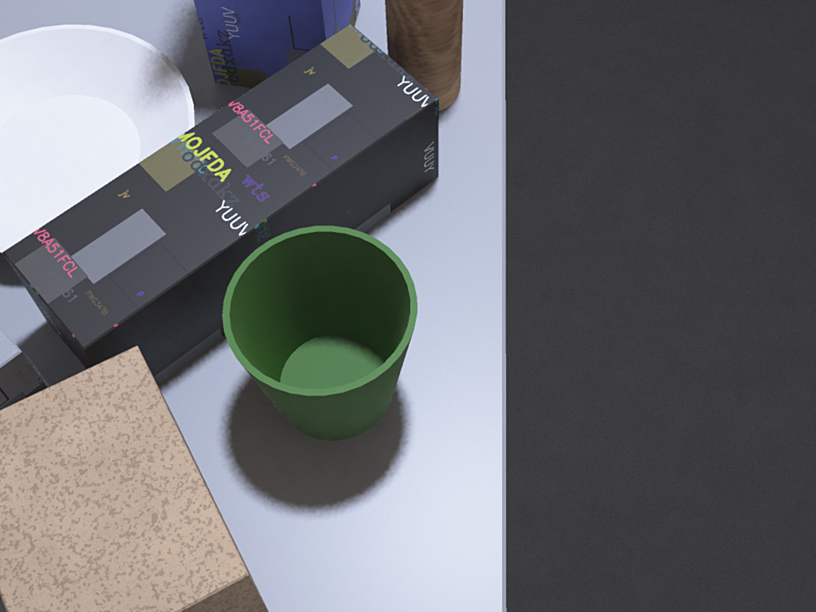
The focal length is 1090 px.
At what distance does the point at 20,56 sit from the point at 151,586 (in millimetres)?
344

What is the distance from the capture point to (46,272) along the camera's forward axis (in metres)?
0.486

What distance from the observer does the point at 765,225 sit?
1.654 m

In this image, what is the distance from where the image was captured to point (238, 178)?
1.673 ft

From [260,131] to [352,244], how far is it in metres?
0.084

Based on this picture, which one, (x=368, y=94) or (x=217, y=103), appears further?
(x=217, y=103)

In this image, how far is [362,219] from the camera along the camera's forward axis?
56.1cm

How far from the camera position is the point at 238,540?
1.612 ft

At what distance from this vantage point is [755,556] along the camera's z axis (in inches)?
55.24

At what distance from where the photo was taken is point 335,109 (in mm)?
529

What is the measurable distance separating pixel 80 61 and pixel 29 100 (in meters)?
0.036

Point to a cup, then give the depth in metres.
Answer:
[323, 327], 0.533 metres

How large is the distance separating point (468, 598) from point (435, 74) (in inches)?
10.78

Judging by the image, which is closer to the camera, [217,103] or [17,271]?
[17,271]

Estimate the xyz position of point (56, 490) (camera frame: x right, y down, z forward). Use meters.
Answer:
(-0.137, 0.072, 0.425)

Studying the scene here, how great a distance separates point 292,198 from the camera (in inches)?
19.83

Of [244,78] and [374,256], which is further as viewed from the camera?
[244,78]

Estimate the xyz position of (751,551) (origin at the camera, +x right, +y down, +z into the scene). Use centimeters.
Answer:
(44.4, 31.7, 140.7)
